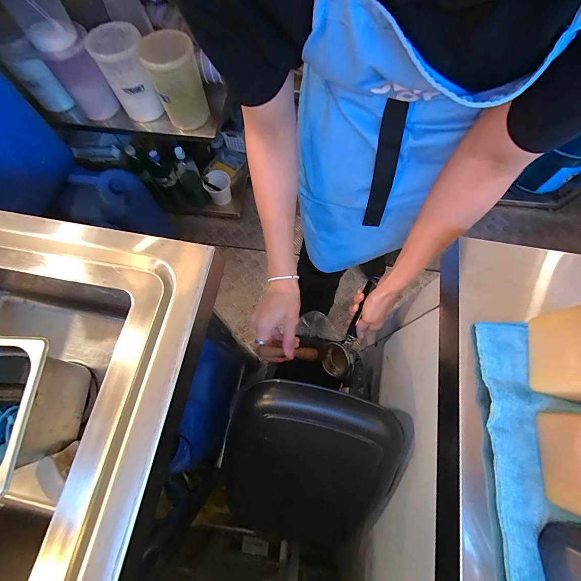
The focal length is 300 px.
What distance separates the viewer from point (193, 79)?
31.05 inches

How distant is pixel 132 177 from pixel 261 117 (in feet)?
2.29

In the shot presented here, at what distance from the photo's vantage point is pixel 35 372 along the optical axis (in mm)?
358

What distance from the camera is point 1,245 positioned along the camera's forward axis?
0.36m

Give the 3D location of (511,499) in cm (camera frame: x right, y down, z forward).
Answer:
(19.1, 18.1, 25.8)

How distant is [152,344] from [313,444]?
0.72m

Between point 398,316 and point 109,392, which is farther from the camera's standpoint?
point 398,316

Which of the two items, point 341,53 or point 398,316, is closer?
point 341,53

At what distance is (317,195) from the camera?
0.55 meters

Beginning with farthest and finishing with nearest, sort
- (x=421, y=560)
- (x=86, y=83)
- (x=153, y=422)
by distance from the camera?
(x=86, y=83), (x=421, y=560), (x=153, y=422)

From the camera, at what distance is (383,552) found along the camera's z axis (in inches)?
17.28

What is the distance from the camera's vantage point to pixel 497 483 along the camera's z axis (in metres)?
0.27

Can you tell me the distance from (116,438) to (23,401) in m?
0.15

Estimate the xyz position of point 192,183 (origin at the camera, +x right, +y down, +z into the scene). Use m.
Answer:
(-0.387, -0.423, 1.176)

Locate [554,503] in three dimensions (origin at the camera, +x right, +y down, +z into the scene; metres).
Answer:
(0.231, 0.186, 0.260)

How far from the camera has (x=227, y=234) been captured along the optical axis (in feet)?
4.15

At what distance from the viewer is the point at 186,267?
33.5 centimetres

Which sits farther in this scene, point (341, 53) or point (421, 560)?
point (421, 560)

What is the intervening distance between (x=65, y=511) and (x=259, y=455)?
2.369 ft

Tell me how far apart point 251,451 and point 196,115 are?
39.15 inches

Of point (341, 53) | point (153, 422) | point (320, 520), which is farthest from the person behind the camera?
point (320, 520)

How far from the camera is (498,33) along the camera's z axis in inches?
7.82

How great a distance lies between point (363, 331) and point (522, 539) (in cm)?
34.6
